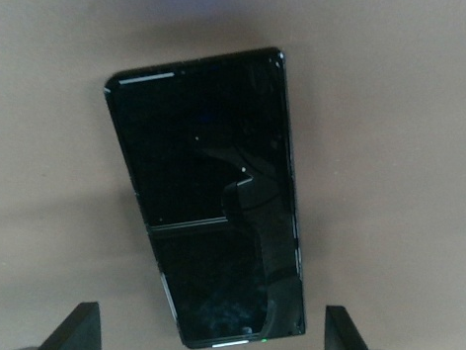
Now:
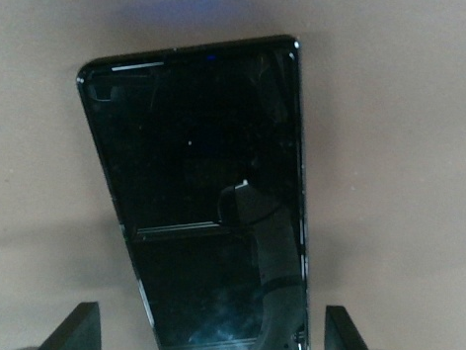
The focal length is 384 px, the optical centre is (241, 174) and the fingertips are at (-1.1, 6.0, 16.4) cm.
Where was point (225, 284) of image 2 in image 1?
[230, 258]
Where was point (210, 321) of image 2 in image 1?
[218, 291]
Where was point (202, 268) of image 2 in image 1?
[210, 241]
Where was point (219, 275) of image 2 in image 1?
[225, 250]
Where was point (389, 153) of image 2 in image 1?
[365, 142]
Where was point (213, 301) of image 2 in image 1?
[220, 273]
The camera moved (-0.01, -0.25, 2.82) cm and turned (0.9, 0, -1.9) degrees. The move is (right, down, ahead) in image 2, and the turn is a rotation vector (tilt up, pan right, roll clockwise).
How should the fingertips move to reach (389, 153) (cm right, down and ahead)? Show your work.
In image 1: (365, 142)
Lens distortion: small
Without the rotation = (365, 142) rotated by (-0.9, 0, 1.9) degrees = (366, 152)
Parallax in x = 366 - 389 = -23 px
Pixels from centre = 366 - 241 = 125 px
Depth = (focal length * move right - pixels from centre * move ahead) / parallax = (384 * (-0.01) - 125 * 2.82) / (-23) = (-3.84 - 352.5) / (-23) = -356.34 / (-23) = 15.5 cm
Right of the camera = (x - centre x) * depth / focal length = (389 - 241) * 15.5 / 384 = 6.0 cm
Down from the camera = (y - centre y) * depth / focal length = (153 - 174) * 15.5 / 384 = -0.8 cm
From the fingertips = (right, down, depth) - fingertips = (6.0, -0.8, 15.5) - (-1.1, 6.0, 16.4) = (7.1, -6.8, -0.9) cm
Would the fingertips close on that exact spot? no
